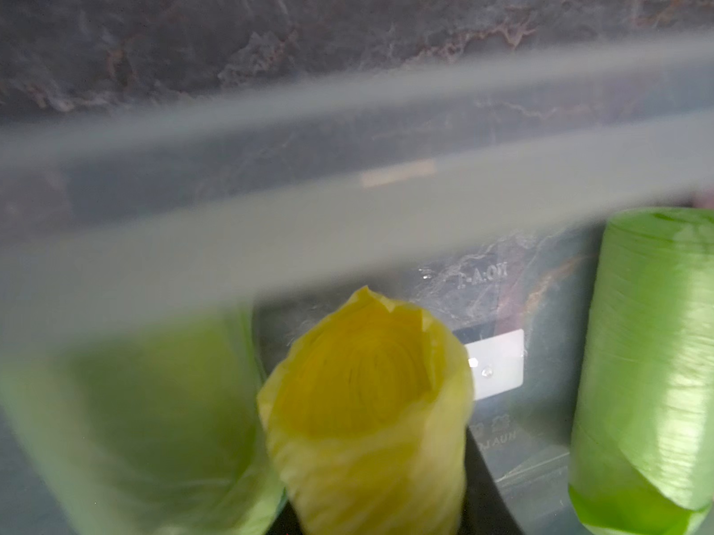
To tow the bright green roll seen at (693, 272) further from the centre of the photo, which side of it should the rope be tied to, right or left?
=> right
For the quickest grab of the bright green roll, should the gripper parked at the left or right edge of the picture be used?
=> right
